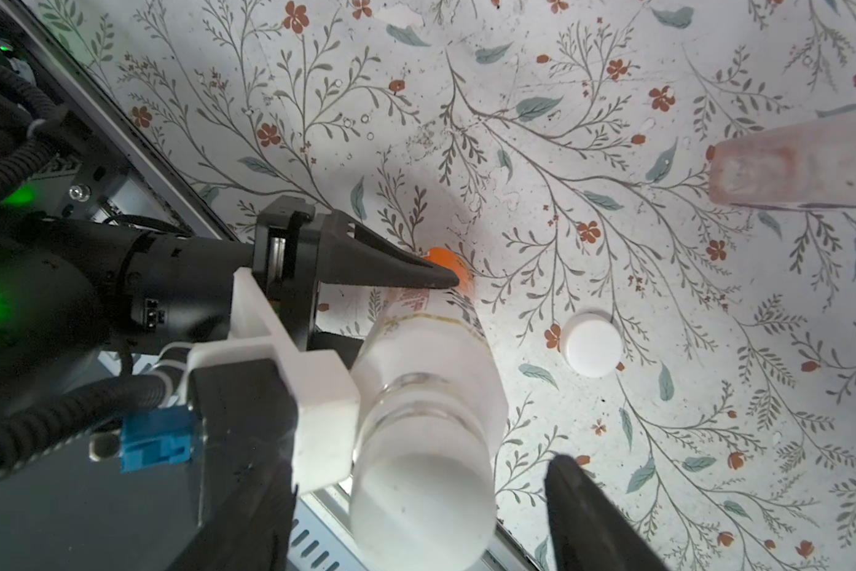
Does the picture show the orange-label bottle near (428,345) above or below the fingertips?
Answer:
In the picture, the orange-label bottle near (428,345) is above the fingertips.
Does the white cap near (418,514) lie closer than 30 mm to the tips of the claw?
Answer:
yes
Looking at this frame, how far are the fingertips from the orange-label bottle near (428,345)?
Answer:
Close to 5 cm.
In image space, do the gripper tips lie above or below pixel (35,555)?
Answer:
The gripper tips appear above pixel (35,555) in the image.
